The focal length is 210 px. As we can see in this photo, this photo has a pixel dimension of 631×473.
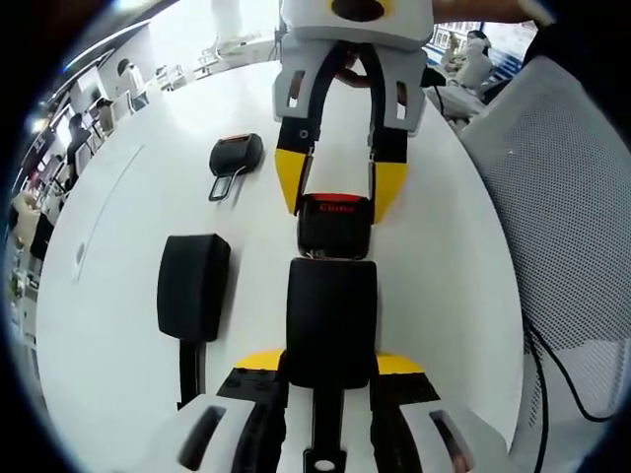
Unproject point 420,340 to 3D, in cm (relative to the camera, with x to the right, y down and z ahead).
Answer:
(6.7, 6.2, 12.5)

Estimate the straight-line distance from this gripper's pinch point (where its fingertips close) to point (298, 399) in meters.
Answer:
0.043

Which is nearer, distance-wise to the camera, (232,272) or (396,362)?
(396,362)

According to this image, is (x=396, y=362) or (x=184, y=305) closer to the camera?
(x=396, y=362)

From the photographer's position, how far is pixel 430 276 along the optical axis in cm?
14.4

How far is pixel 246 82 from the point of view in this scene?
329 millimetres

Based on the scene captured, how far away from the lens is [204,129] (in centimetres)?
24.1

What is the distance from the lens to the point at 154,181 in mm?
199

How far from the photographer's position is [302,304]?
0.103m

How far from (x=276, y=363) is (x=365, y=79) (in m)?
0.203

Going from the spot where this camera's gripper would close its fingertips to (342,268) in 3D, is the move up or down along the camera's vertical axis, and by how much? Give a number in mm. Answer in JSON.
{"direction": "up", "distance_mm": 49}

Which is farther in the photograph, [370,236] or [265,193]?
[265,193]

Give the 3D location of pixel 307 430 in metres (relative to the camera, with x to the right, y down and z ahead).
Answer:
(-0.012, 0.118, 0.099)

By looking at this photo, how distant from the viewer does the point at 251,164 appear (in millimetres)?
188

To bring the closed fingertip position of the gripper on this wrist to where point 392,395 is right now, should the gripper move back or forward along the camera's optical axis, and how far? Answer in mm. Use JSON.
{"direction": "back", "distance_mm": 55}

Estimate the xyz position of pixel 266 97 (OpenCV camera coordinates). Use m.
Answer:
(-0.100, -0.264, 0.275)

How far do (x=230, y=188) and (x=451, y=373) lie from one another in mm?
243

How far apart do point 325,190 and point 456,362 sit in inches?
6.99

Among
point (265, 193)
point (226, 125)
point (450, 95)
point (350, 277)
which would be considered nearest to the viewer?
point (350, 277)

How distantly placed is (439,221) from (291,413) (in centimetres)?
19.1

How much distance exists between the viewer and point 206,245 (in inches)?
4.91

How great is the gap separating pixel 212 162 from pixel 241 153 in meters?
0.034

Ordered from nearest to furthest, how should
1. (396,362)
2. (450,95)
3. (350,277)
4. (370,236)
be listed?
(396,362) → (350,277) → (370,236) → (450,95)

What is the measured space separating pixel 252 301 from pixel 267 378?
7.3 centimetres

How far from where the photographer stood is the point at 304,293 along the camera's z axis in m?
0.105

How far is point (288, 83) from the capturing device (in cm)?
10.6

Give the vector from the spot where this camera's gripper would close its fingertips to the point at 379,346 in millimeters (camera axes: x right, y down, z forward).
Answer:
(32, 5, 10)
